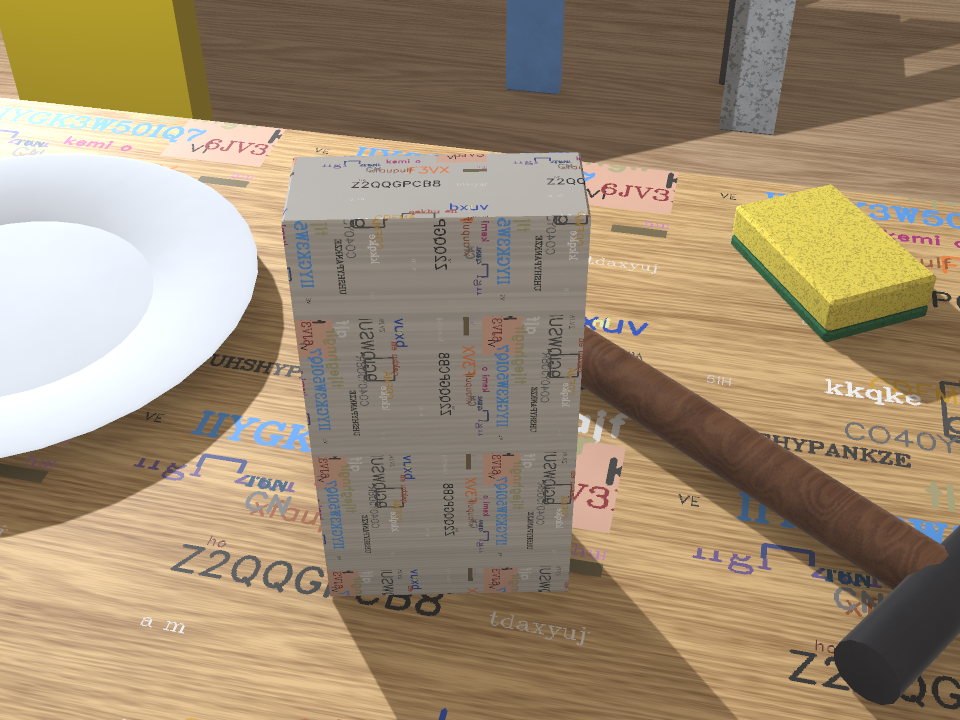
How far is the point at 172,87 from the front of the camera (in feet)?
6.683

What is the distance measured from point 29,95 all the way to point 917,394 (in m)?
1.891

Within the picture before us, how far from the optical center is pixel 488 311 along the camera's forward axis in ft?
1.269

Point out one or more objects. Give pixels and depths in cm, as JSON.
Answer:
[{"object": "sponge", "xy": [831, 262], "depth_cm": 60.1}]

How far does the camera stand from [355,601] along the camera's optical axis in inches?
18.64

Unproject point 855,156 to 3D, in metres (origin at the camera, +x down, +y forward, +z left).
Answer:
(-0.410, 2.468, -0.756)

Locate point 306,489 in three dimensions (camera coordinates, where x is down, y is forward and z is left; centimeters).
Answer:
(5.5, 51.9, 7.3)

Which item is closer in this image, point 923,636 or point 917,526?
point 923,636

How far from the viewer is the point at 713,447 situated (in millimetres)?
509

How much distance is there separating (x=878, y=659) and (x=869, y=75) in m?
2.534

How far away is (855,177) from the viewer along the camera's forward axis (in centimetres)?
240.7

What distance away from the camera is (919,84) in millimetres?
2701

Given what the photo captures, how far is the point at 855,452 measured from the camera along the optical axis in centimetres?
53.5

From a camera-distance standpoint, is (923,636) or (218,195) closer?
(923,636)

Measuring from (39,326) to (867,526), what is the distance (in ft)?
1.294

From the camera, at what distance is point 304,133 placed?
0.750m

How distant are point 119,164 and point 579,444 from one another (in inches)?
12.95

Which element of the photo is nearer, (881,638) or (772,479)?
(881,638)
